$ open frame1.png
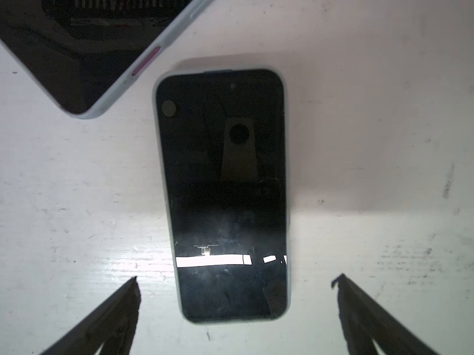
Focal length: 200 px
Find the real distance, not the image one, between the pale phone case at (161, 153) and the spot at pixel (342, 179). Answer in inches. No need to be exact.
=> 4 inches.
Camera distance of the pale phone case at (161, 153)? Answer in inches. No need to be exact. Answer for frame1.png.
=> 5 inches.
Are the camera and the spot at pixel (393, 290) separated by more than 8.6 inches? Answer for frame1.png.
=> Nope.
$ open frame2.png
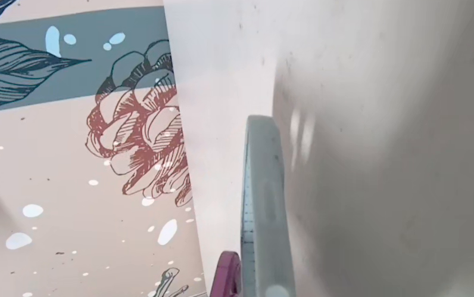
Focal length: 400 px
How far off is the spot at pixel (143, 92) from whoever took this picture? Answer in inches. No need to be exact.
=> 19 inches.
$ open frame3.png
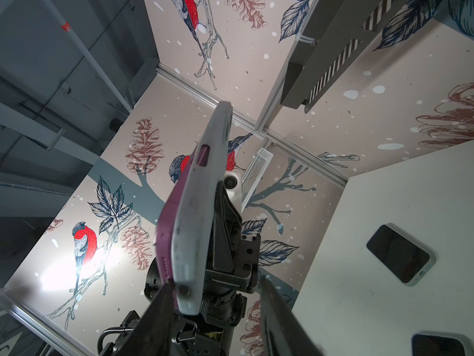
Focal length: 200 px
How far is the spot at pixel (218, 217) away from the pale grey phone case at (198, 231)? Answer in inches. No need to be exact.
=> 4 inches.
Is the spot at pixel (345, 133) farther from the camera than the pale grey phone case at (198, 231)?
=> Yep.
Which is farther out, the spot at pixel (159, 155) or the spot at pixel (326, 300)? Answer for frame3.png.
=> The spot at pixel (159, 155).
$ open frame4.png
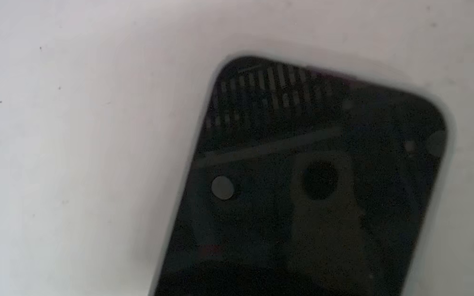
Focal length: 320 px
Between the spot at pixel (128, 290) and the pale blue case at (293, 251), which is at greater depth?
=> The spot at pixel (128, 290).
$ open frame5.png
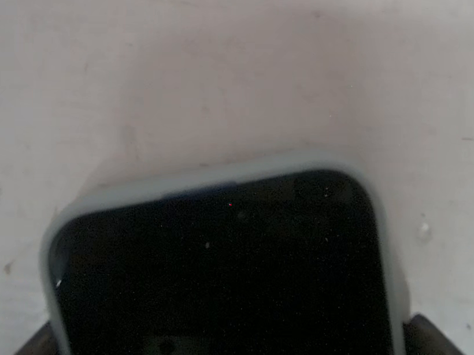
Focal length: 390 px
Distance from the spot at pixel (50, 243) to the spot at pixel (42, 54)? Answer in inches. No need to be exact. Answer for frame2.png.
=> 11 inches.
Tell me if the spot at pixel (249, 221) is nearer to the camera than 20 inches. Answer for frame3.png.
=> Nope.
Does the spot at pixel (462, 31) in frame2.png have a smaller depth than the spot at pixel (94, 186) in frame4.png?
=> Yep.
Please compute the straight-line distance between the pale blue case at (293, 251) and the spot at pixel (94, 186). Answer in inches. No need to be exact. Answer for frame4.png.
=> 3 inches.
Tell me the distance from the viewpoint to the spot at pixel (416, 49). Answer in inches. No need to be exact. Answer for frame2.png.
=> 4 inches.
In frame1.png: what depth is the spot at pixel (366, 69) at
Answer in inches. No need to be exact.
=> 5 inches.
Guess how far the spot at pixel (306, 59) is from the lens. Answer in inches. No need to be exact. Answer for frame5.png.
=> 3 inches.
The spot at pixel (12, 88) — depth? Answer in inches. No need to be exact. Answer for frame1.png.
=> 5 inches.
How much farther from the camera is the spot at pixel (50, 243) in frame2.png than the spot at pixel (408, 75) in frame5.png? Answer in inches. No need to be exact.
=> 21 inches.
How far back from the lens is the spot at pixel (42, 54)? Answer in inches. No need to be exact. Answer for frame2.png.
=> 17 inches.
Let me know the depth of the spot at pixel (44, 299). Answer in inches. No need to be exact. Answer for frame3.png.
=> 27 inches.
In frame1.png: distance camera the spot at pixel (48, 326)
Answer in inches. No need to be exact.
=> 6 inches.
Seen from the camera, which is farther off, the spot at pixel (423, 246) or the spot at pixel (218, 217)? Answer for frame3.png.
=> The spot at pixel (423, 246).
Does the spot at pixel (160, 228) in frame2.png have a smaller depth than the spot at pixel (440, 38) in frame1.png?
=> Nope.
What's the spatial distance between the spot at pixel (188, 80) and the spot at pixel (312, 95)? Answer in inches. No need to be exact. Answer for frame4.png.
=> 2 inches.
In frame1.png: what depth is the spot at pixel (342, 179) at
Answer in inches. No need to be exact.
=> 5 inches.
